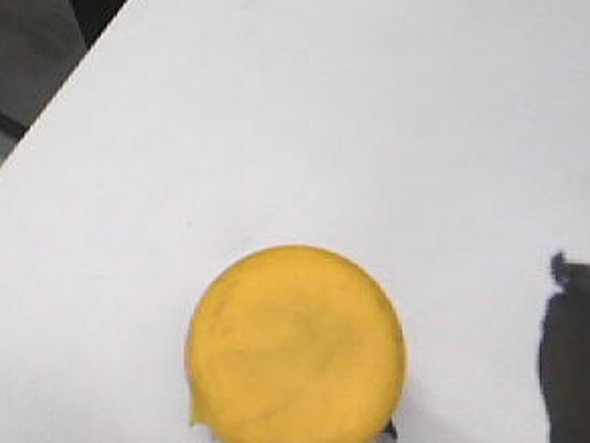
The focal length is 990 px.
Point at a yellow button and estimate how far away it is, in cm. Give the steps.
Location: (296, 348)
Opposite edges: (186, 359), (405, 359)
Apparent span = 405 − 186 = 219 px
True span ≈ 3.7 cm
Depth = focal length × true span ÷ apparent span = 990 × 3.7 ÷ 219 = 16.7 cm
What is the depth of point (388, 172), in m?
0.264
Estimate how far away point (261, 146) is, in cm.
27.0
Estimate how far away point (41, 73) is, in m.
0.804
